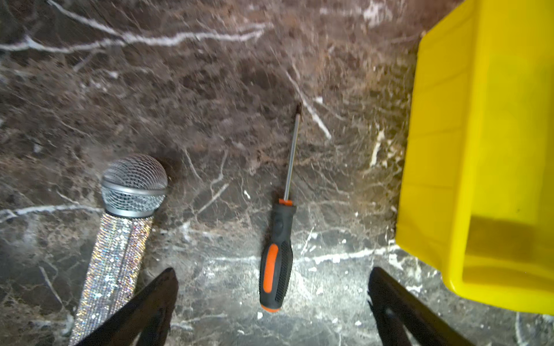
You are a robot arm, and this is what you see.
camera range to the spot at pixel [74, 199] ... 7.7 inches
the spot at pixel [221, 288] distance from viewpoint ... 8.1 inches
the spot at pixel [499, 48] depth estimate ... 7.8 inches
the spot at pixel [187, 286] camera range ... 8.0 inches
